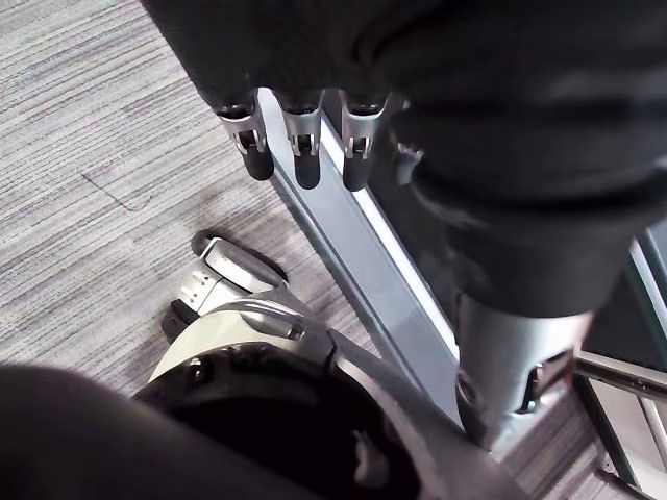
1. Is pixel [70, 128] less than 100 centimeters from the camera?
yes
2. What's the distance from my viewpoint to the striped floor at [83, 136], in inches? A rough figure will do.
The distance from the camera to the striped floor at [83, 136] is 21 inches.
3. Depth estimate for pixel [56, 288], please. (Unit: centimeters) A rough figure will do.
From the lens, pixel [56, 288] is about 51 centimeters away.
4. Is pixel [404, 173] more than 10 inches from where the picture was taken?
no
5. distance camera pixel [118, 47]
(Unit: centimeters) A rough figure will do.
Pixel [118, 47] appears at a camera distance of 54 centimeters.
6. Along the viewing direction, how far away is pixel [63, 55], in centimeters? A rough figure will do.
Measured from the camera, pixel [63, 55] is 52 centimeters away.
